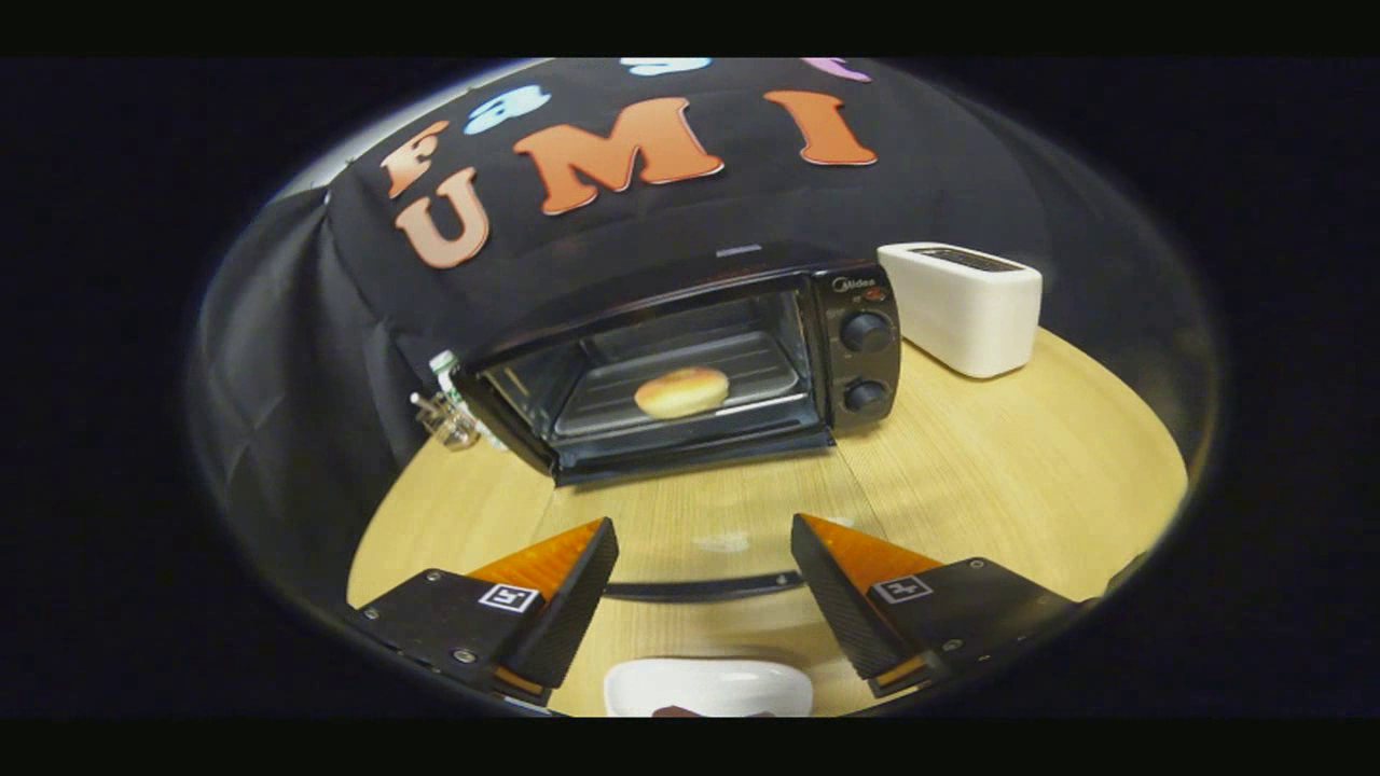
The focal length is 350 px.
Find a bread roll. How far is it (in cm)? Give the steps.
Pixel: (687, 391)
Edge pixels: (638, 406), (726, 379)
Span in the image = sqrt((726 - 638)**2 + (406 - 379)**2) = 92 px
Actual span ~ 7.8 cm
Depth = focal length * actual span / span in the image = 350 * 7.8 / 92 = 29.7 cm
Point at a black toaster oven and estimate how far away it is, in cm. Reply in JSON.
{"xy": [812, 316], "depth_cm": 22.9}
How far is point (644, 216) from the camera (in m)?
0.557
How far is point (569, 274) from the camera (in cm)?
63.5
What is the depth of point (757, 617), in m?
0.201
